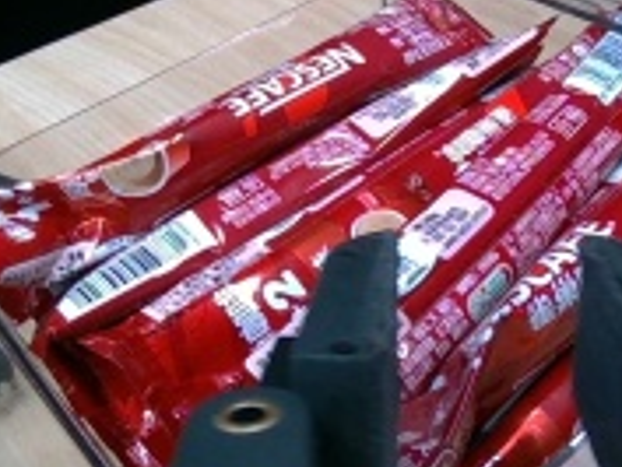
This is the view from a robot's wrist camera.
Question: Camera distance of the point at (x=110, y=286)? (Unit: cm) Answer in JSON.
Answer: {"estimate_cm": 15.6}

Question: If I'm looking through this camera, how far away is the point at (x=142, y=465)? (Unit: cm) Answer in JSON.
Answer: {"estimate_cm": 13.4}

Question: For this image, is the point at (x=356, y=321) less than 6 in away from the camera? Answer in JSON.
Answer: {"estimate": true}

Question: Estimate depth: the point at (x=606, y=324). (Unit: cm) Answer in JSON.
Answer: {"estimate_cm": 8.4}

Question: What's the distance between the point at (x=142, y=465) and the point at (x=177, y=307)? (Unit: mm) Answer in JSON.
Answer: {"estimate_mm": 28}

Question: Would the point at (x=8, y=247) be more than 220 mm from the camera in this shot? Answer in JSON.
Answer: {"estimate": false}

